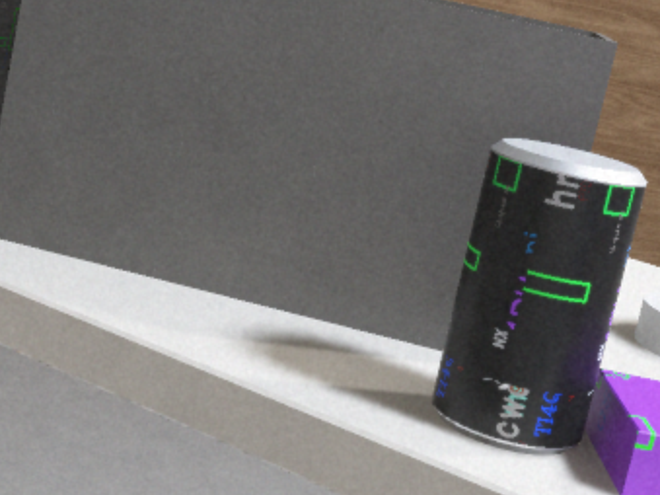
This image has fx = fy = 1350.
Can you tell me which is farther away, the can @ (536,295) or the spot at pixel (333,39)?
spot at pixel (333,39)
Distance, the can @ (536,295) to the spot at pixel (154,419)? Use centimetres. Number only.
207.4
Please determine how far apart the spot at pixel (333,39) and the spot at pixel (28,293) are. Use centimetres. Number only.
19.4
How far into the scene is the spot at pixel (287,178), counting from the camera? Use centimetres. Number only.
68.6
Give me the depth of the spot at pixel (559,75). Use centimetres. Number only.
65.6
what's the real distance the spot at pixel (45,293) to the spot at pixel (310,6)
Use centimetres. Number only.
19.1
